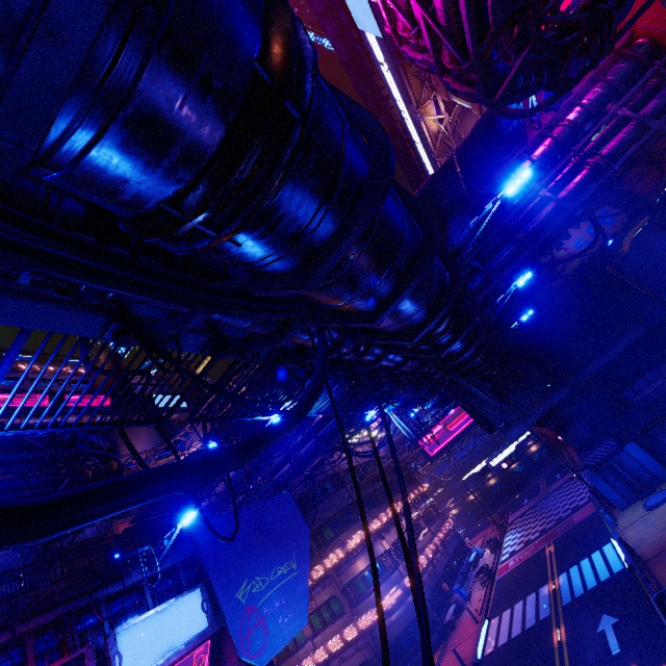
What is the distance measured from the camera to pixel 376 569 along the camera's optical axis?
79.2 inches

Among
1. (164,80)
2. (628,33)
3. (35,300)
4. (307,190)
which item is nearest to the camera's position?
(164,80)

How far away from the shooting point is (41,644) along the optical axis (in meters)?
10.1

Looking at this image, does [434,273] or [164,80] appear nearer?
[164,80]

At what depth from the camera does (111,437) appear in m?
23.0

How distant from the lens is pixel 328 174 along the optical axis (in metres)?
2.47

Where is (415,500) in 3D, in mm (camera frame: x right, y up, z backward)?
(9596, -19373, -38625)

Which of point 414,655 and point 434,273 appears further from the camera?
point 414,655

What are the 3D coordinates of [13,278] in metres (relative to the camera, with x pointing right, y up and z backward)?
(-3.17, 0.54, -3.29)

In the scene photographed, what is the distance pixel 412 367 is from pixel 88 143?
31.3ft

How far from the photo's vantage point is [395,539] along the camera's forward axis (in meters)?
31.4

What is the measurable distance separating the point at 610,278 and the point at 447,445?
1210 inches

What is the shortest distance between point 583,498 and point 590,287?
64.5 ft

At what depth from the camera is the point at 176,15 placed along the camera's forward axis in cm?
143

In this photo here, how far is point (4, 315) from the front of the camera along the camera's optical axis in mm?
3463

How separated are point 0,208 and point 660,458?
3428cm

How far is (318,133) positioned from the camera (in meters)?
2.30

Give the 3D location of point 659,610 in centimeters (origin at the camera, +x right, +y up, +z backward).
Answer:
(1173, -997, -1198)

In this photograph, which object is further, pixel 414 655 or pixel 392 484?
pixel 392 484

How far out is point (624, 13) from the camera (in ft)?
41.7

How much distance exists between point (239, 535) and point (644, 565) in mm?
19968

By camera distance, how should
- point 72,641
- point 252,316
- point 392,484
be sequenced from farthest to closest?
point 392,484 → point 72,641 → point 252,316

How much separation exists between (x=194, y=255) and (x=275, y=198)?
5.25 feet
